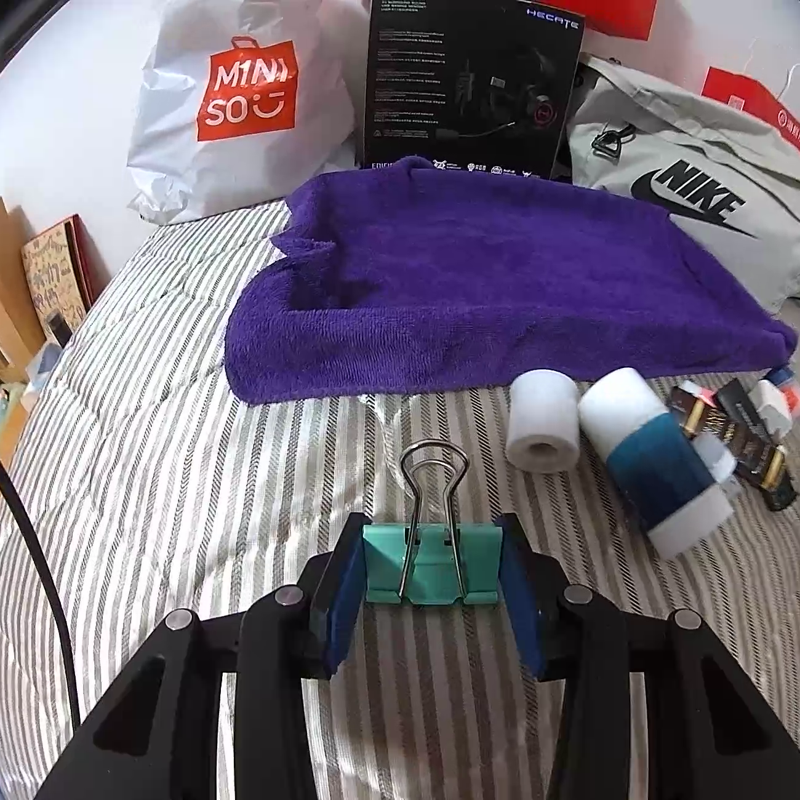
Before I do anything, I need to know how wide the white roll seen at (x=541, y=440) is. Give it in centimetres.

2.7

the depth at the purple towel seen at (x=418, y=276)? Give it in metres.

0.212

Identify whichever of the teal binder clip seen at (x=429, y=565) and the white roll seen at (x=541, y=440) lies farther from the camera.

white roll

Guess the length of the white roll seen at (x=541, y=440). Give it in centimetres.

4.1

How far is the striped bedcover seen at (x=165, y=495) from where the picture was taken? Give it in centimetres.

12.6

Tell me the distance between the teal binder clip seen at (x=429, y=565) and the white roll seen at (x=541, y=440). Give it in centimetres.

6.0

